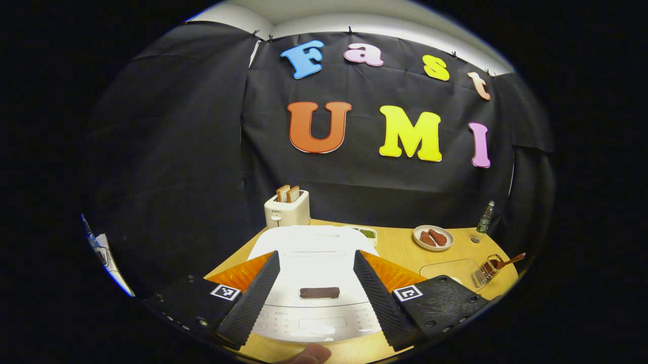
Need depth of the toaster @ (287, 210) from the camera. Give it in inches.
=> 20.0
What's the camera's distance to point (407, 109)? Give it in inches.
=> 25.7
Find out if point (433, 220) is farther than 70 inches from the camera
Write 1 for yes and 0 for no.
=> 0
